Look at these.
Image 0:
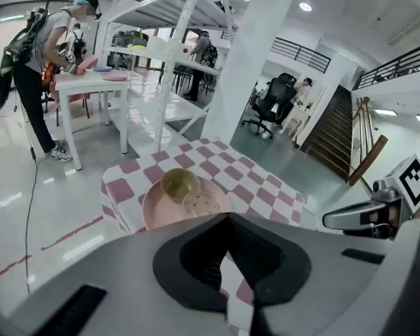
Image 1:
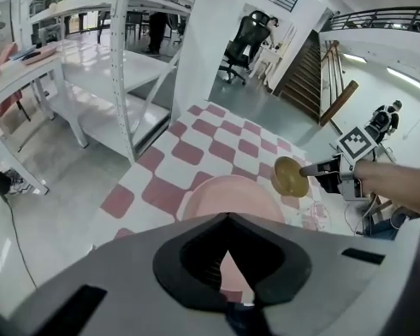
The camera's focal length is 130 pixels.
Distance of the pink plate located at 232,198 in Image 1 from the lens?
0.320 metres
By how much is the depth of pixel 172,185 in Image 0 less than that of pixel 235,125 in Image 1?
0.091 metres
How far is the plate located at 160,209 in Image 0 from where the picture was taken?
0.352 metres
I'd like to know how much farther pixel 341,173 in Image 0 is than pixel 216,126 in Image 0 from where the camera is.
0.898 metres
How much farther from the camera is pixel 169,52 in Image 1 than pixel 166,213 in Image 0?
1.597 metres
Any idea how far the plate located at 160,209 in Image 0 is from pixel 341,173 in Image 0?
3.331 metres
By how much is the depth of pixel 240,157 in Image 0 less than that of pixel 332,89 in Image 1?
1.234 metres
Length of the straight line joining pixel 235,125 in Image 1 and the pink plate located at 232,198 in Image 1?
0.318 metres
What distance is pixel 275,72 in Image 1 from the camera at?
2.014 metres
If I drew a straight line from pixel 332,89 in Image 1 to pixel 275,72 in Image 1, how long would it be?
1.595 metres
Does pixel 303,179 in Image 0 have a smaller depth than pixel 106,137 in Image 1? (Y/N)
N
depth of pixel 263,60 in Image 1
2.071 metres
